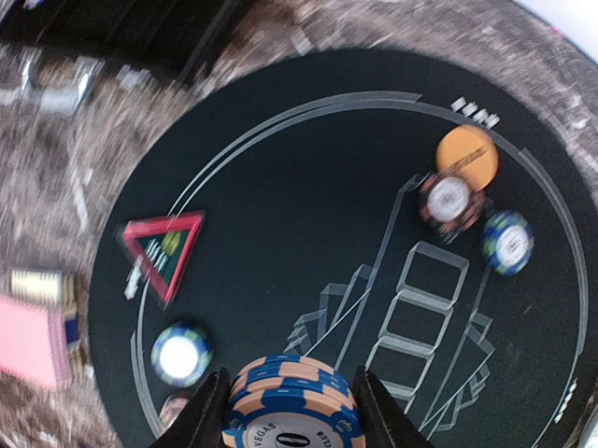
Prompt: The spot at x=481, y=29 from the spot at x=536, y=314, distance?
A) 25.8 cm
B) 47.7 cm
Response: A) 25.8 cm

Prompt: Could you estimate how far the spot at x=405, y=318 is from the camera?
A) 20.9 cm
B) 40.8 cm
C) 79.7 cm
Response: A) 20.9 cm

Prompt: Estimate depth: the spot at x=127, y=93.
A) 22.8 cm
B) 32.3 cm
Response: A) 22.8 cm

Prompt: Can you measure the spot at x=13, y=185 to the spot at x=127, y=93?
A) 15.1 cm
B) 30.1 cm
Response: A) 15.1 cm

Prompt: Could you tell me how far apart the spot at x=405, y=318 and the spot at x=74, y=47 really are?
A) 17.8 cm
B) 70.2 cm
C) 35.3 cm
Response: C) 35.3 cm

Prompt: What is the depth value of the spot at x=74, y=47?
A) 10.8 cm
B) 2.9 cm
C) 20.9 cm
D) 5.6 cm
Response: C) 20.9 cm

